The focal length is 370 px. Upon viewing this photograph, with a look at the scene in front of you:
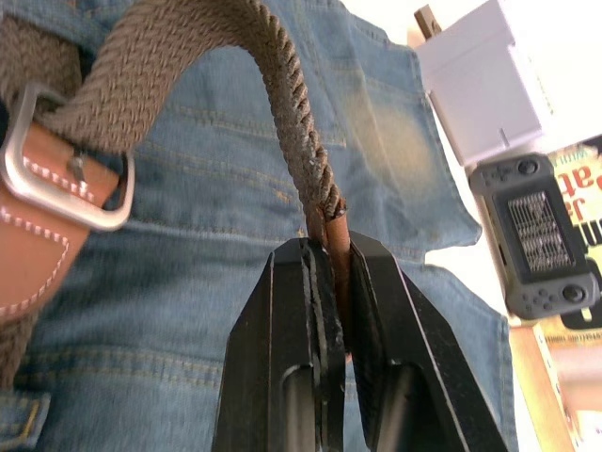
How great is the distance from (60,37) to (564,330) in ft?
2.030

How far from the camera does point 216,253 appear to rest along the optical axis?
0.184m

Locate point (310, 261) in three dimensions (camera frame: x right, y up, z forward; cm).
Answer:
(0.2, -0.8, 7.7)

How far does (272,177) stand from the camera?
0.764ft

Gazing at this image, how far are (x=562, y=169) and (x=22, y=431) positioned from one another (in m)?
0.630

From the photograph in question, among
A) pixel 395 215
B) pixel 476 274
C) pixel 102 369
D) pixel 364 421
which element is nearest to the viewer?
pixel 364 421

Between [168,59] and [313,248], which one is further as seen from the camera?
[168,59]

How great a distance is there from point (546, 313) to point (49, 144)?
0.568 metres

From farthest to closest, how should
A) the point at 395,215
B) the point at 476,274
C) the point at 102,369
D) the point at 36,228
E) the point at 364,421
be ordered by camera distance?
the point at 476,274 → the point at 395,215 → the point at 102,369 → the point at 36,228 → the point at 364,421

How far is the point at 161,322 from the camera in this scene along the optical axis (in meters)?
0.155

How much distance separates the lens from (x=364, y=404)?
0.236ft

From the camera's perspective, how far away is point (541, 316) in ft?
1.605

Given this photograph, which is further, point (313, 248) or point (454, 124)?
point (454, 124)

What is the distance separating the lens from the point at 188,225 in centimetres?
17.9

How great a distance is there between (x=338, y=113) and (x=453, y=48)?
0.279 metres

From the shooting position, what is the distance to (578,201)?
50.8 centimetres

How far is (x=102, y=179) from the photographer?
0.404ft

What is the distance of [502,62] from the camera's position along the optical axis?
1.554 ft

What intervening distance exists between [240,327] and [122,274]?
10.4 cm

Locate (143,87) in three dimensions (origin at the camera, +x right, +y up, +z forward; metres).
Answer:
(-0.052, 0.044, 0.121)

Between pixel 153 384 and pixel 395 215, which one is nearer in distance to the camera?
pixel 153 384

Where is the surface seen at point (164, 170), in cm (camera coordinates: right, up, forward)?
(-6.6, 2.5, 18.0)

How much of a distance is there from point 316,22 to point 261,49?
291 millimetres
